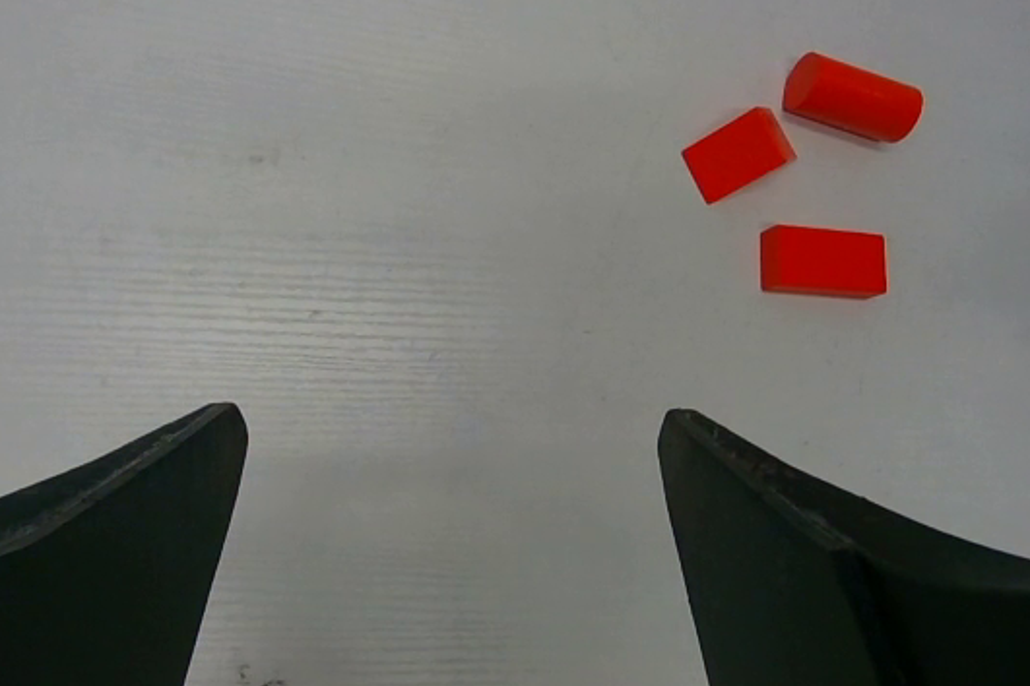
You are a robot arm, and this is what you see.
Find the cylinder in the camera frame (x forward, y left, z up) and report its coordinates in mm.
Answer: (304, -151, 97)
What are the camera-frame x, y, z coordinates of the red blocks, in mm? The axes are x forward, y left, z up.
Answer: (302, -138, 31)
